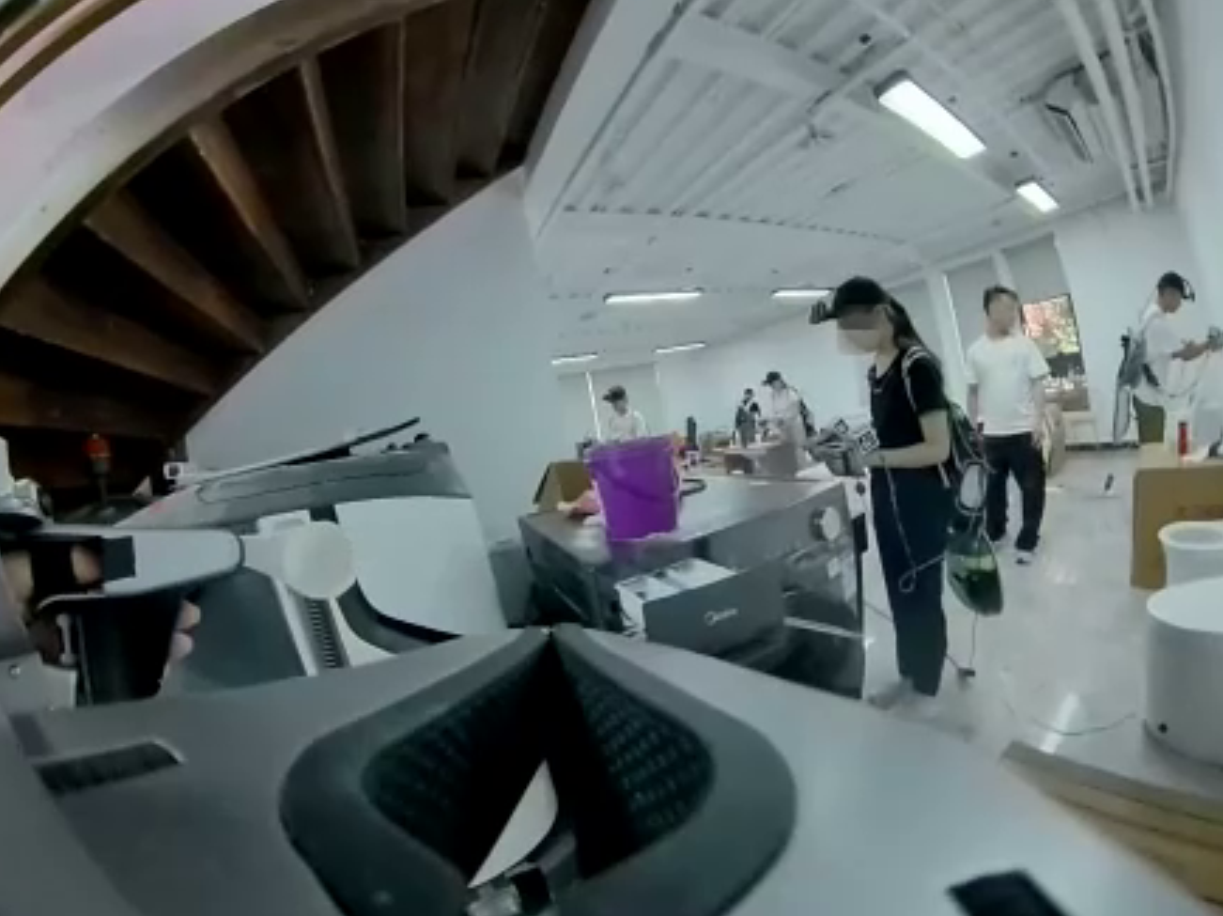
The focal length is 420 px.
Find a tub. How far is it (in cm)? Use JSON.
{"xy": [641, 483], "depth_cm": 70.9}
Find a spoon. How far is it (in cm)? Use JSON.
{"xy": [314, 553], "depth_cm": 23.0}
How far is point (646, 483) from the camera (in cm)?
71.0
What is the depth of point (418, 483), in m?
0.692
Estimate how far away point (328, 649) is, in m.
0.535
